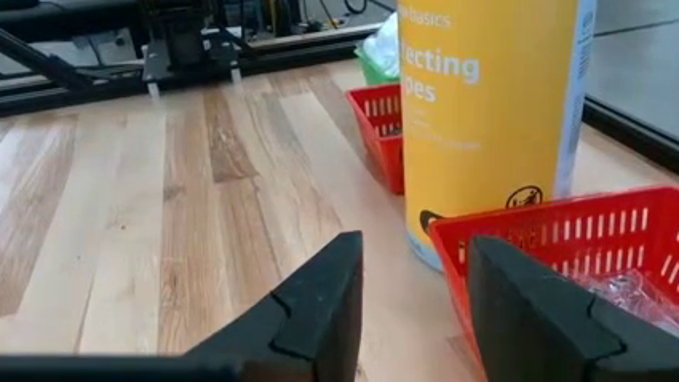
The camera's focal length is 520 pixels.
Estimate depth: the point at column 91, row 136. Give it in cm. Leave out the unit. 58.5
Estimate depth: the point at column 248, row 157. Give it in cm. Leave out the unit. 50.6
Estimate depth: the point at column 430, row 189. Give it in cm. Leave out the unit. 30.9
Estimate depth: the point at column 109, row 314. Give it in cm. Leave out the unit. 33.2
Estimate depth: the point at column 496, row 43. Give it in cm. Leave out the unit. 24.3
